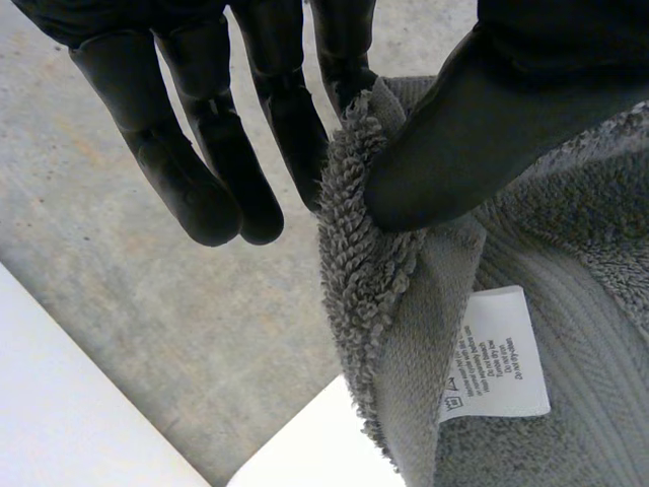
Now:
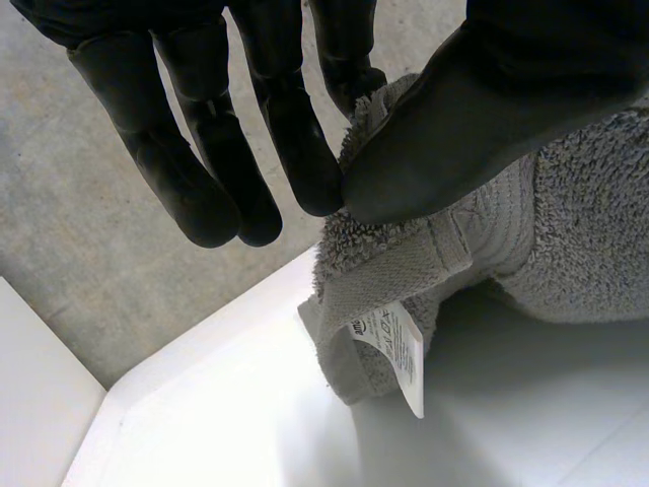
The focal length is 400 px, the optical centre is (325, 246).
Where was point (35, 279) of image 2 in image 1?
[152, 397]
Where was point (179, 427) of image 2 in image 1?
out of view
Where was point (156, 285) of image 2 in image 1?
[251, 389]
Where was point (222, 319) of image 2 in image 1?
[313, 414]
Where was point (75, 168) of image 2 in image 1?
[176, 298]
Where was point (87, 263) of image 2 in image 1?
[192, 377]
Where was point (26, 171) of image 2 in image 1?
[140, 307]
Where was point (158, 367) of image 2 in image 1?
[263, 467]
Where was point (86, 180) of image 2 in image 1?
[185, 306]
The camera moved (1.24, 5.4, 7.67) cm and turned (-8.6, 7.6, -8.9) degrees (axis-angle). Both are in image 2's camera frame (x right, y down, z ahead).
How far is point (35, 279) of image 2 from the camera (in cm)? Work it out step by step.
In image 1: (152, 397)
Lens distortion: small
With the camera's turn undone = (152, 397) rotated by (8.6, -7.6, 8.9) degrees = (76, 307)
Parallax in x = 76 - 35 = 41 px
Pixels from centre = 76 - 325 = -249 px
Depth = (focal length · move right - pixels from centre · move ahead) / parallax = (400 · 1.24 - (-249) · 7.67) / 41 = (496 - (-1909.83)) / 41 = 2405.83 / 41 = 58.7 cm
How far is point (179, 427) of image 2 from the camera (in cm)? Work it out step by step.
In image 1: out of view, so can't triangulate
Depth ≈ 38.8 cm
